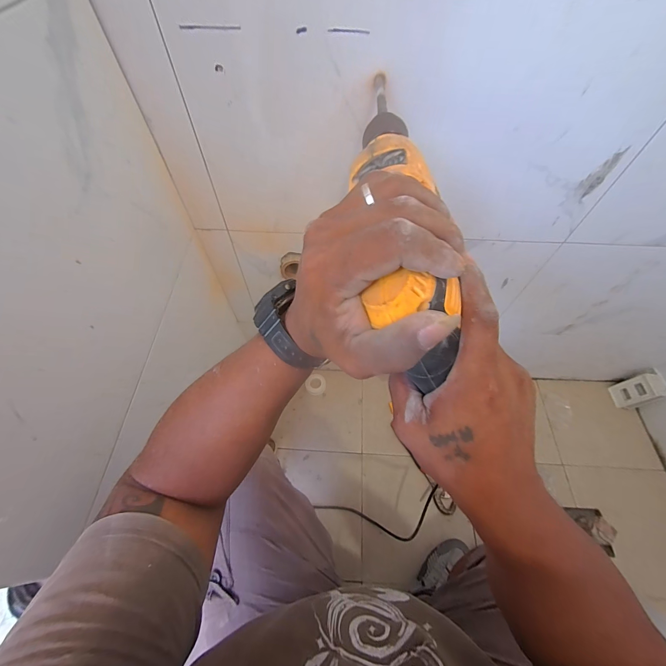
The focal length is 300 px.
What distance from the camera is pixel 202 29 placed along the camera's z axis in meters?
0.324

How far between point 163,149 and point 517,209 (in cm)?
53.7

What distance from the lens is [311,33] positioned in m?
0.321

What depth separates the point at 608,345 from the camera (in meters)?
1.036

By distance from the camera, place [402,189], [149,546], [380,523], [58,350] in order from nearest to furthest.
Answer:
[402,189], [149,546], [58,350], [380,523]

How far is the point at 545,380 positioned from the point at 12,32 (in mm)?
1323

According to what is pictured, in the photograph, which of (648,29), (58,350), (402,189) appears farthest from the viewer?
(648,29)

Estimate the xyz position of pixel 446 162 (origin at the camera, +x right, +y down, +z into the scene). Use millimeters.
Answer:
(155, -232, 413)

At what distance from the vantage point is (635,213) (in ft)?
1.607

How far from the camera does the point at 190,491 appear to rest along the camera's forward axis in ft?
0.848

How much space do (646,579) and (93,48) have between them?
1.483 meters

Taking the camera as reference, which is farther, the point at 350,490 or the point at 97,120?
the point at 350,490

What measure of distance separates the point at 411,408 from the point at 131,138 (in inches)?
17.43

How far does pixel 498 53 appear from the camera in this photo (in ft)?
1.069

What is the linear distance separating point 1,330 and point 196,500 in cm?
20.1

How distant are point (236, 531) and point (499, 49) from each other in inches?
26.82

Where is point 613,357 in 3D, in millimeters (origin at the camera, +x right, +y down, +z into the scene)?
(952, 83, 1028)

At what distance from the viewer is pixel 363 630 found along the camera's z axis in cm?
32.1

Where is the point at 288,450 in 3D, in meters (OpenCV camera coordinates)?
(-0.132, 0.350, 0.905)

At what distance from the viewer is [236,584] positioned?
41.5 cm

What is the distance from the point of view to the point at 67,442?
0.288m

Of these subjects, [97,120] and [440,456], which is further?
[97,120]

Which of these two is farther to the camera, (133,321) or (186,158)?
(186,158)
